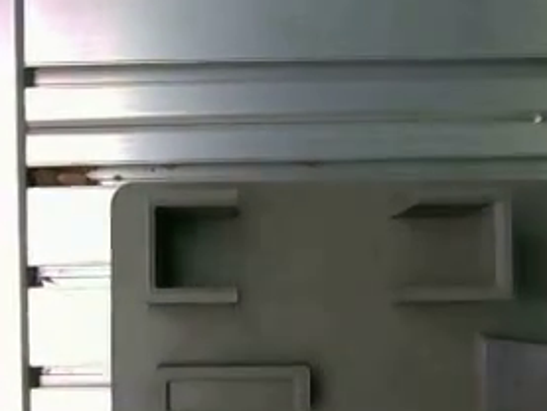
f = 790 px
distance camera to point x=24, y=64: 312 millimetres
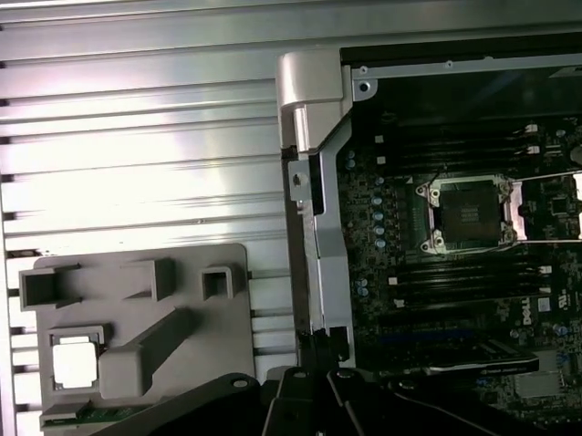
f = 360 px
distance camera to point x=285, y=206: 356 millimetres
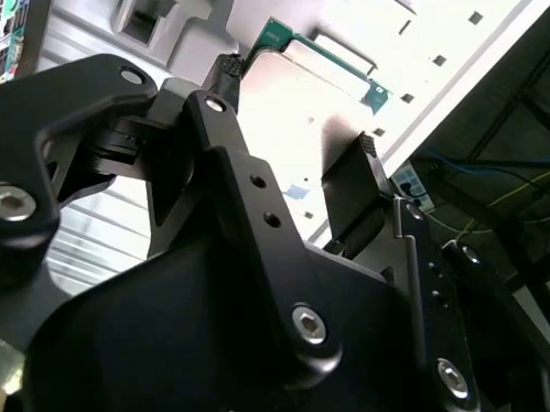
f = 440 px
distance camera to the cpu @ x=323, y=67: 139 millimetres
